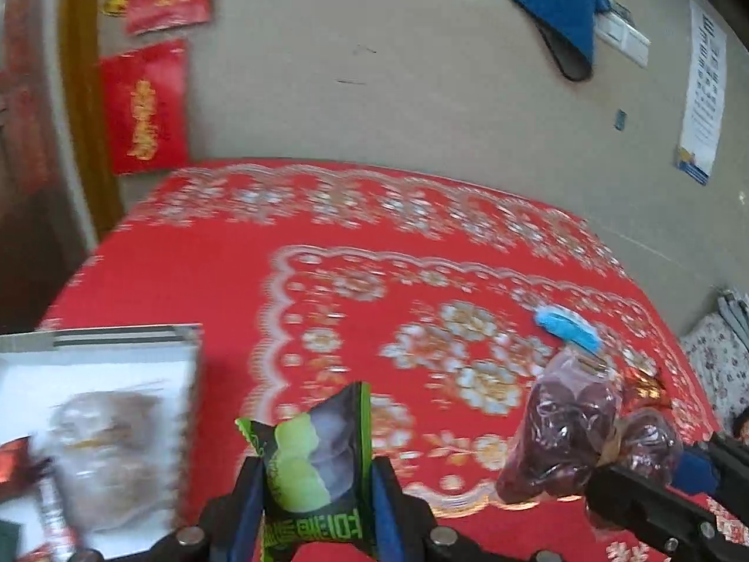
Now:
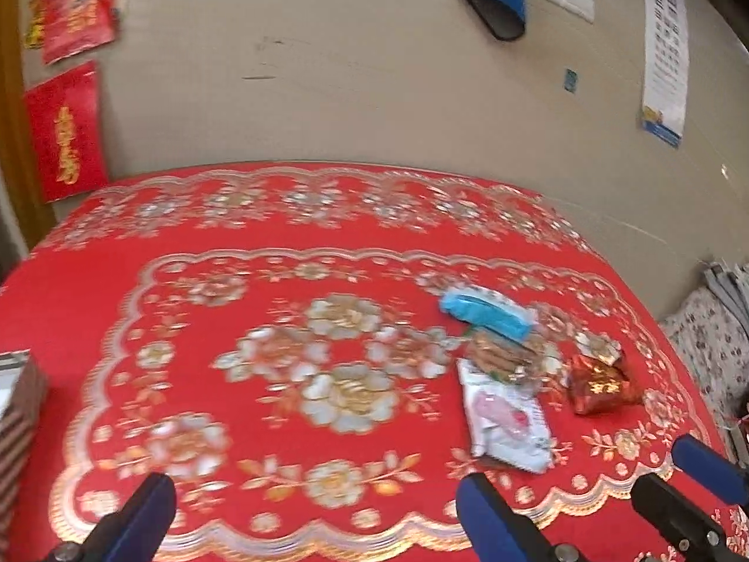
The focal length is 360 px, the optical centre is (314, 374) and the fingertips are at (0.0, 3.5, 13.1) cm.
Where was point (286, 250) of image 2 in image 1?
[406, 256]
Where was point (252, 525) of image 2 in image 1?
[443, 485]
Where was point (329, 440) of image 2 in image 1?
[482, 420]
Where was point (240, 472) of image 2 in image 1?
[427, 443]
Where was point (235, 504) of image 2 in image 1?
[427, 469]
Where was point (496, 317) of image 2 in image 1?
[577, 333]
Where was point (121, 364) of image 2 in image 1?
[287, 346]
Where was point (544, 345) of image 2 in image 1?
[605, 357]
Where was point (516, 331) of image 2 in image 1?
[591, 346]
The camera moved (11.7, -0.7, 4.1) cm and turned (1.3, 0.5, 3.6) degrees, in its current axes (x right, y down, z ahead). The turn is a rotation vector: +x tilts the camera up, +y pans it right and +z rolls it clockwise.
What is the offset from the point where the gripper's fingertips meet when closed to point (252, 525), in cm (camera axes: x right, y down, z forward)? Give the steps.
Same point in image 1: (443, 485)
Lens distortion: too large to triangulate
Depth ≈ 17.1 cm
Right of the camera ≈ -3.2 cm
Down from the camera ≈ 7.8 cm
From the fingertips = (right, down, depth) - fingertips = (-3.2, 7.8, 17.1) - (0.0, 3.5, 13.1) = (-3.2, 4.3, 4.0) cm
Would closing now pinch that exact spot? no
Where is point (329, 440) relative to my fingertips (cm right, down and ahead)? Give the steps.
Same point in image 1: (482, 420)
Lens distortion: too large to triangulate
Depth ≈ 20.6 cm
Right of the camera = (x - centre x) * depth / focal length = (329 - 314) * 20.6 / 360 = 0.9 cm
Down from the camera = (y - centre y) * depth / focal length = (440 - 374) * 20.6 / 360 = 3.8 cm
From the fingertips = (right, down, depth) - fingertips = (0.9, 3.8, 20.6) - (0.0, 3.5, 13.1) = (0.9, 0.3, 7.5) cm
Would closing now pinch that exact spot? no
